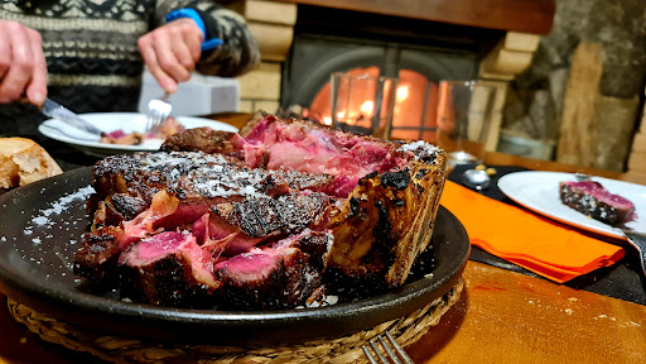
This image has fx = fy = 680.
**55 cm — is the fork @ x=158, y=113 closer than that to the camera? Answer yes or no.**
No

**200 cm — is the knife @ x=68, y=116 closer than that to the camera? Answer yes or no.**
Yes

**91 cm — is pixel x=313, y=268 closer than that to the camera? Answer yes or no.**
Yes

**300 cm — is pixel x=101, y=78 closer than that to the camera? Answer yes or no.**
Yes

